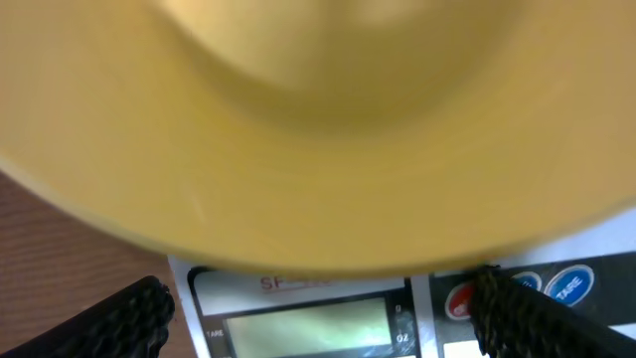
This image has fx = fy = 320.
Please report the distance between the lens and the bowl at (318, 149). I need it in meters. 0.066 m
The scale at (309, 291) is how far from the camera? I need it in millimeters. 100 mm
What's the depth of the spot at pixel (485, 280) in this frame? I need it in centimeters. 8.7 cm
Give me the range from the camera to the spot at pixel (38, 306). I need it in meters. 0.130 m
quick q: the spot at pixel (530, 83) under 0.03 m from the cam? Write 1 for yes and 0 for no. 0
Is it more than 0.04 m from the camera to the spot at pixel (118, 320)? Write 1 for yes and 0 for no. 1
